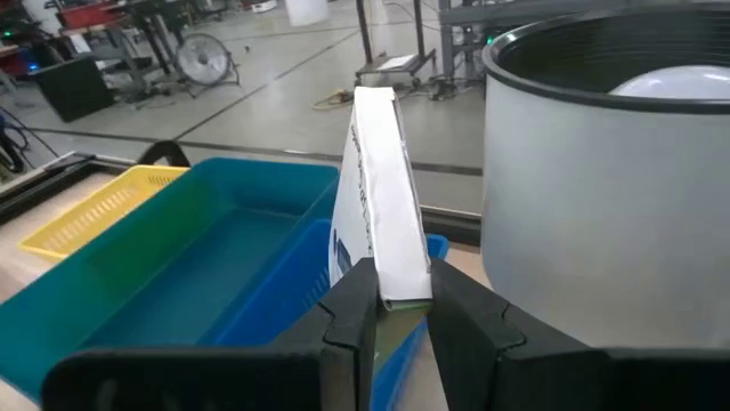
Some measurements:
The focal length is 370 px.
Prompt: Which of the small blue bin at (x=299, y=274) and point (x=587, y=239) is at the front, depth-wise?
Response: point (x=587, y=239)

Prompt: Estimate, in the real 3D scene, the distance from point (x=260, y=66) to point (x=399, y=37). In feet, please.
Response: 6.0 feet

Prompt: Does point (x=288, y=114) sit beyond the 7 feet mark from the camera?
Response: yes

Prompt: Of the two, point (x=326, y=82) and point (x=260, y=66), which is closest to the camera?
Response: point (x=326, y=82)

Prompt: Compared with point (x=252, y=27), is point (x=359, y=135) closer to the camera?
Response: yes

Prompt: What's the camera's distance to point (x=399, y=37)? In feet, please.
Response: 11.1 feet

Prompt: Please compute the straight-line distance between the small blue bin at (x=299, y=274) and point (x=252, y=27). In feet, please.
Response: 17.3 feet

